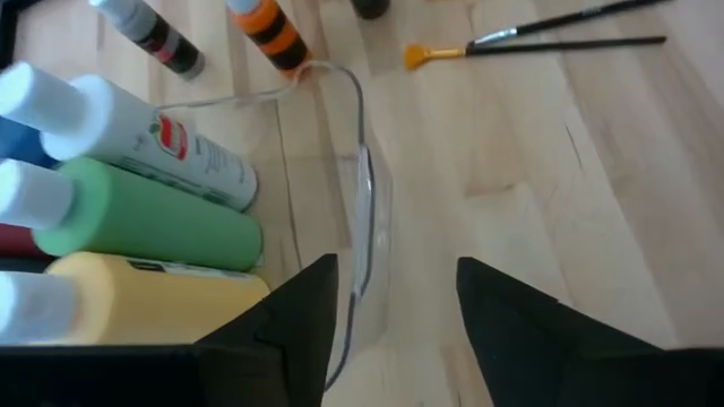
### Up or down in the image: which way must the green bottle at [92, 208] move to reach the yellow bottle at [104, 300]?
Down.

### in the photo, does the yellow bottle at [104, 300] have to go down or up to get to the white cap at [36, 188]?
Up.

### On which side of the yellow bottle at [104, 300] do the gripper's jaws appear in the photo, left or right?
Right.

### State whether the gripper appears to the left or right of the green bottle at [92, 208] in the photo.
Right.

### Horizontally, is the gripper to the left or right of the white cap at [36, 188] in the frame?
Right.

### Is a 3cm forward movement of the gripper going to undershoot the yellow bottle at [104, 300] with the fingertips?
Yes.

